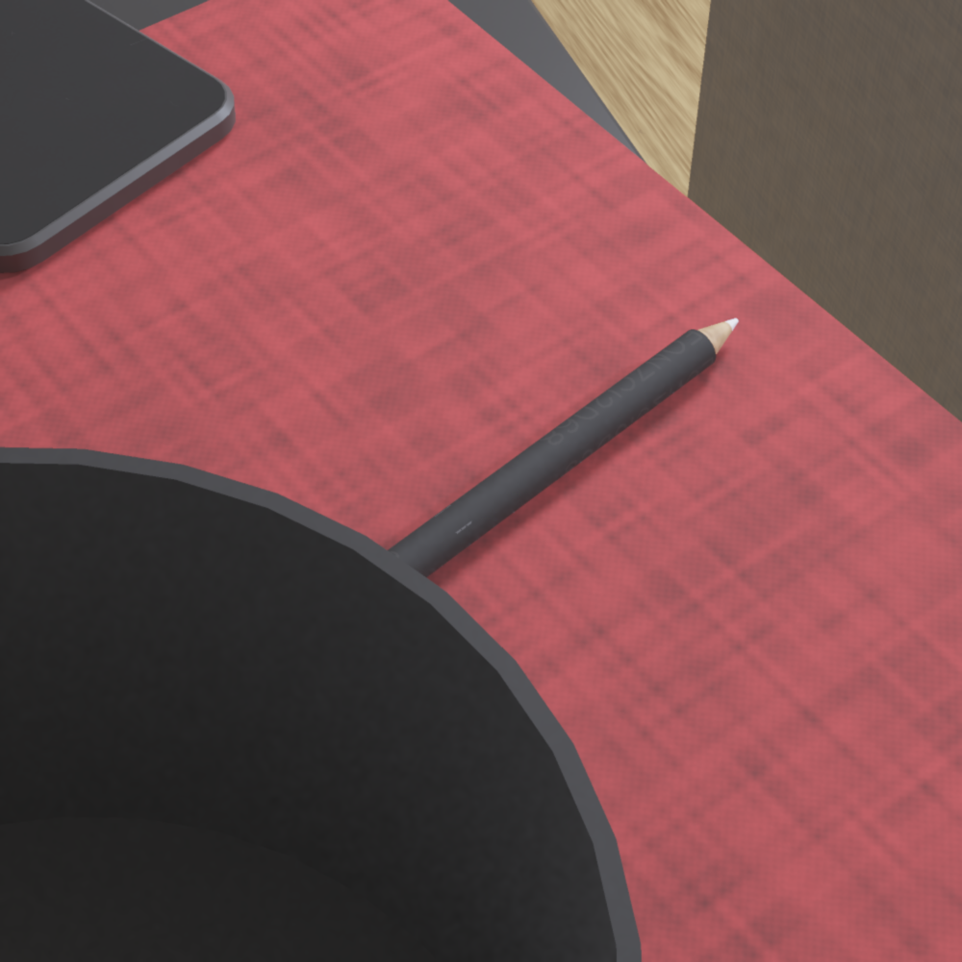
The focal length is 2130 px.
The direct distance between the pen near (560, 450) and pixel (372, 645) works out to 124 mm.
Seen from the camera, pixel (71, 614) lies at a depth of 329 mm.
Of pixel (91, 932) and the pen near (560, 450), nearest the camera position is pixel (91, 932).
